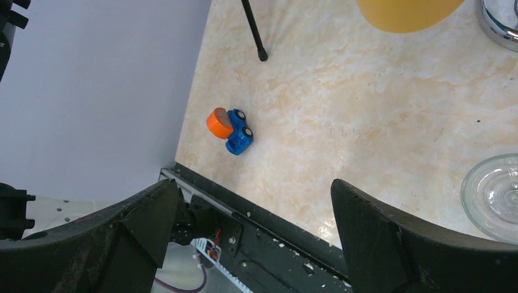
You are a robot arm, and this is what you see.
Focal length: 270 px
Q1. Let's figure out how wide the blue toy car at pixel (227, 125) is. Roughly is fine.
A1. 10 centimeters.

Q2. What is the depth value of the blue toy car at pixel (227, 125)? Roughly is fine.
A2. 54 centimeters.

